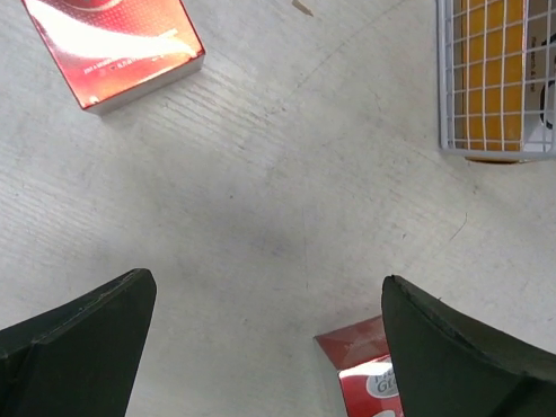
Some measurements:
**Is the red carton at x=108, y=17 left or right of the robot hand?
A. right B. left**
B.

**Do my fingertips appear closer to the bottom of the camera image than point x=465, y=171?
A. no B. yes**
B.

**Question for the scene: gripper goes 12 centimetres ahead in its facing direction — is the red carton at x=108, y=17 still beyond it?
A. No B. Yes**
A.

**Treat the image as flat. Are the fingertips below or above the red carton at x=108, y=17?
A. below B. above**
A.

